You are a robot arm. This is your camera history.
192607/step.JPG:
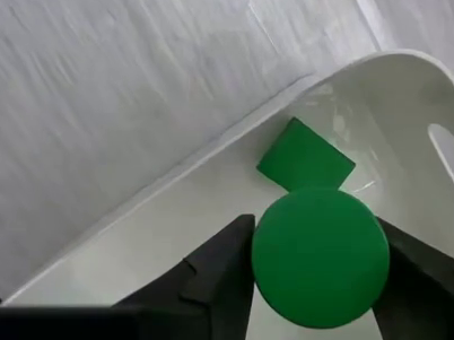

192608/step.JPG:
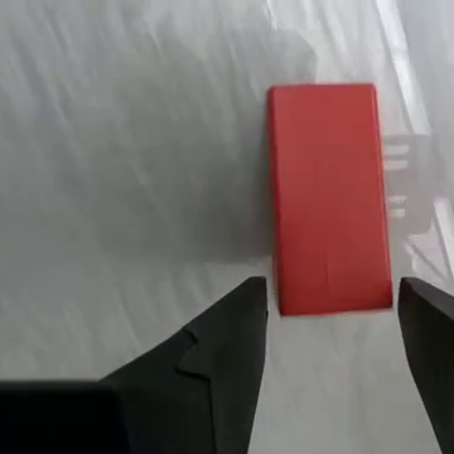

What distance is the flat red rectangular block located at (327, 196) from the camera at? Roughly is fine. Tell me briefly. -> It's roughly 10 centimeters from the lens.
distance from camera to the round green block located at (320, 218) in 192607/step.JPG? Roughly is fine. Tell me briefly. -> Somewhere near 8 centimeters.
